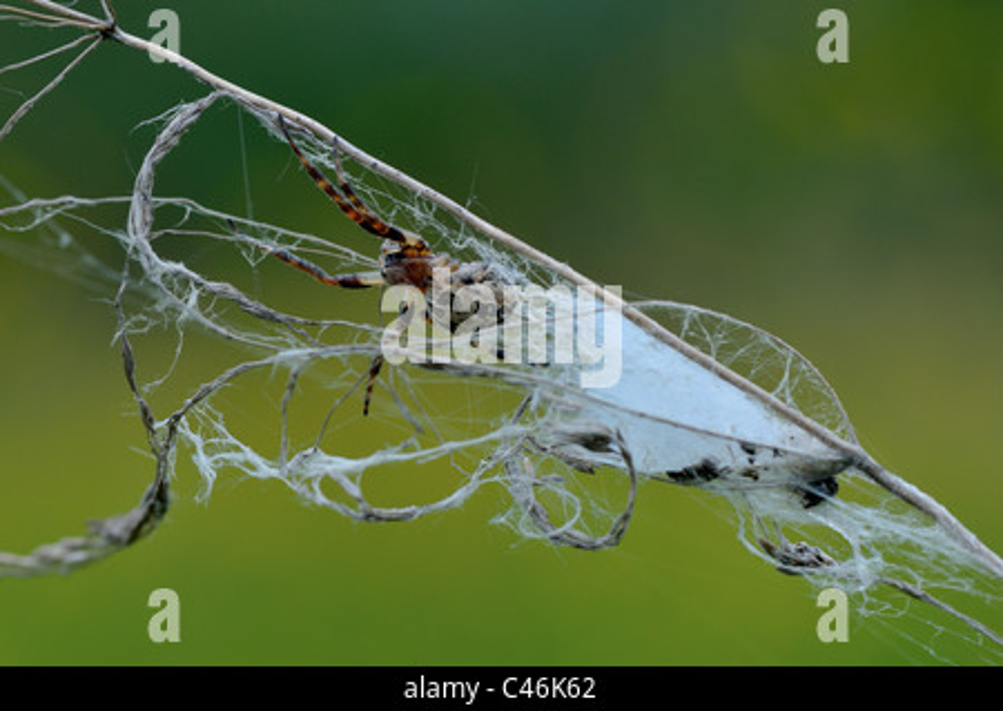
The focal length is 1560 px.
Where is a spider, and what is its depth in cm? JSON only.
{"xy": [393, 257], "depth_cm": 11.2}
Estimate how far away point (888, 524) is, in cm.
10.8
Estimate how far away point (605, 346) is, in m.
0.108
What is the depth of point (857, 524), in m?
0.107
